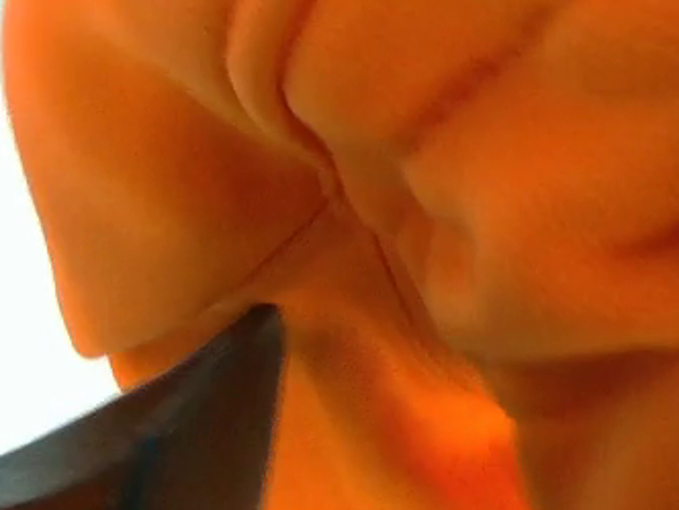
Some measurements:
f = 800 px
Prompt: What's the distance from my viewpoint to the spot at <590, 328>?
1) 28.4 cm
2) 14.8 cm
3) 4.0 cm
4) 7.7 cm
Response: 4

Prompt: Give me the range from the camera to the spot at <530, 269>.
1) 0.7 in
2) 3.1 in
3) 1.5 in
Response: 2

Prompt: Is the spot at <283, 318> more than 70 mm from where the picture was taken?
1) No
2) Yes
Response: 2

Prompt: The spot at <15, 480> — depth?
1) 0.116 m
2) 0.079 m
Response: 2

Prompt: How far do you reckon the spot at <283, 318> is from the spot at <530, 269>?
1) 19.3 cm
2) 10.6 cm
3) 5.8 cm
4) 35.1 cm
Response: 3

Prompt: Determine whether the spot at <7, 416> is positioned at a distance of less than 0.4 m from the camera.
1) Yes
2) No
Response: 1

